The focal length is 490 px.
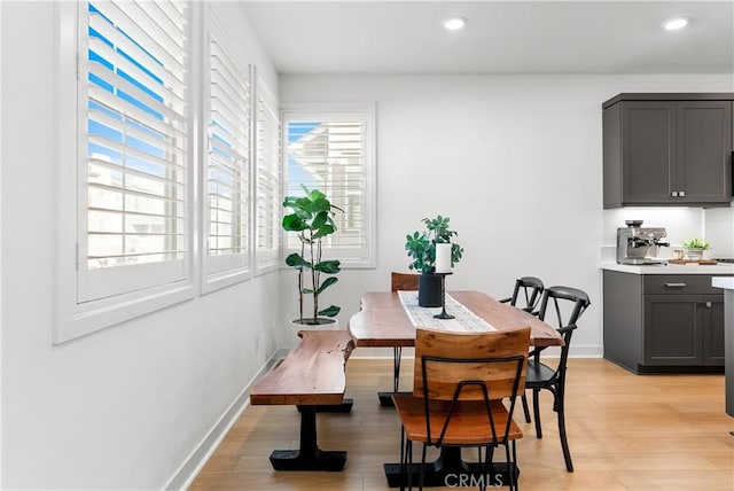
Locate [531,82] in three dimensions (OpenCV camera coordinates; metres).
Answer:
(1.60, -1.59, 4.73)

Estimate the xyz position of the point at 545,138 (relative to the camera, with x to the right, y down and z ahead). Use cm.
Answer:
(174, -105, 475)

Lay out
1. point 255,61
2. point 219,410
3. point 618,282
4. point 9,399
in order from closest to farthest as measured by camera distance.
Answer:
point 9,399 < point 219,410 < point 255,61 < point 618,282

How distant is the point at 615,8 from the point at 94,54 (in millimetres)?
3315

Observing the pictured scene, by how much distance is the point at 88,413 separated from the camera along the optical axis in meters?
1.51

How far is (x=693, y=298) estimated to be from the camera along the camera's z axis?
13.6ft

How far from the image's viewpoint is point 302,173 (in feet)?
15.7

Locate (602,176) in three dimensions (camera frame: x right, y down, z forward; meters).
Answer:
(2.30, -0.68, 4.74)

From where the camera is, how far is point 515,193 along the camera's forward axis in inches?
187

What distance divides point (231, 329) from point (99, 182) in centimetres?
168

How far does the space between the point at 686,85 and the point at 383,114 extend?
295cm

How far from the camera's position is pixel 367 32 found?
374 centimetres

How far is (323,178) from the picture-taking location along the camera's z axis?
4.79m

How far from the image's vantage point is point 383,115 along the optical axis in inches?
187

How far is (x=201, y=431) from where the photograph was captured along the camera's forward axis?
2.54 meters

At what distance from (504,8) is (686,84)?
8.38ft

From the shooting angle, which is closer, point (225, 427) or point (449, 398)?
point (449, 398)

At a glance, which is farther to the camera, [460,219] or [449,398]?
[460,219]

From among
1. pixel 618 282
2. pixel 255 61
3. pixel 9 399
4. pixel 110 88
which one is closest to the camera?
pixel 9 399

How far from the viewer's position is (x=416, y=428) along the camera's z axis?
1.87 metres

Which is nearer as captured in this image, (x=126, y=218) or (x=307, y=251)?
(x=126, y=218)

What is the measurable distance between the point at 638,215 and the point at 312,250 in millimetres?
3170

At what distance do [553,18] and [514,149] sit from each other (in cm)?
141
